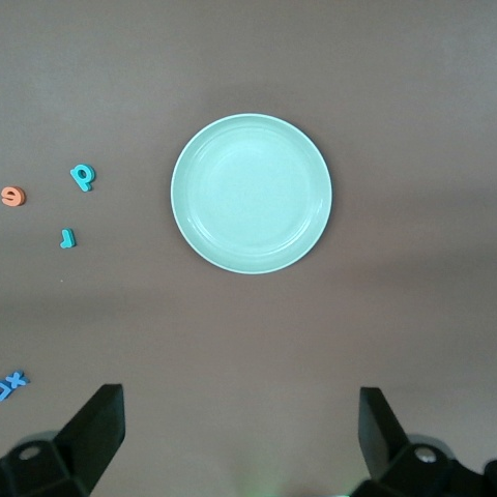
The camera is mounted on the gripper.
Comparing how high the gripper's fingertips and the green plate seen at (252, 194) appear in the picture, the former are lower.
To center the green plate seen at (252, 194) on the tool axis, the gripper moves 11 mm to the left and 90 mm up.
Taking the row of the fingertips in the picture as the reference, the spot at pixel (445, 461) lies below it.
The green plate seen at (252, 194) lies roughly 374 mm from the fingertips.
